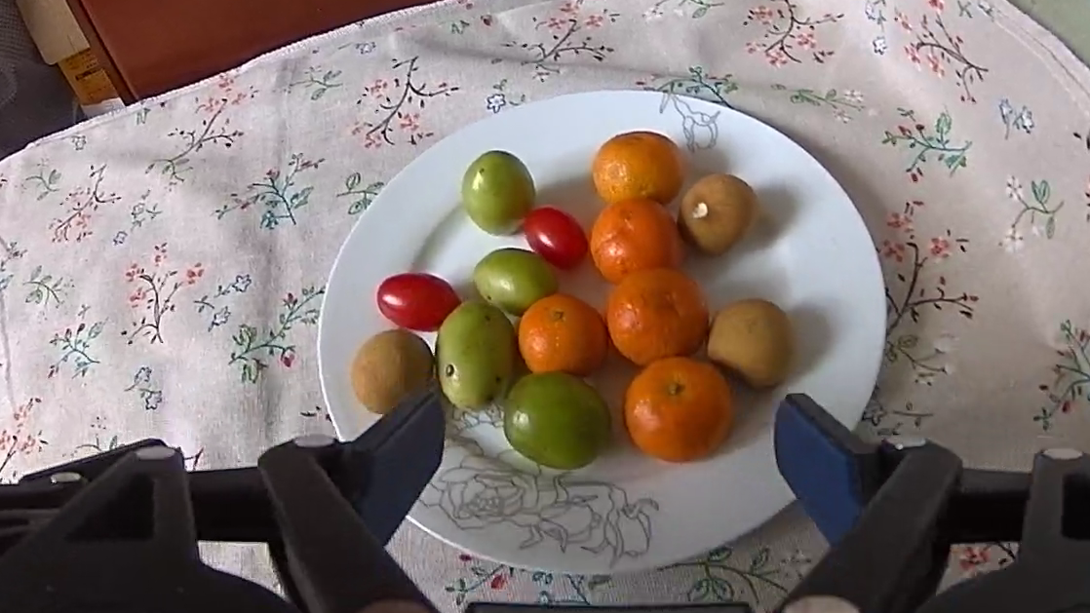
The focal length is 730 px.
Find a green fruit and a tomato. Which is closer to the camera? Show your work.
Green fruit: at (554, 417), depth ≈ 21.0 cm
Tomato: at (418, 303), depth ≈ 24.8 cm
Depths: 21.0 < 24.8
Answer: green fruit
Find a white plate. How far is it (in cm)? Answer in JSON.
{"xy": [629, 510], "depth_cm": 20.6}
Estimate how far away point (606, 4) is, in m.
0.382
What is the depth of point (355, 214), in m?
0.309
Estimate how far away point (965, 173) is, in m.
0.284
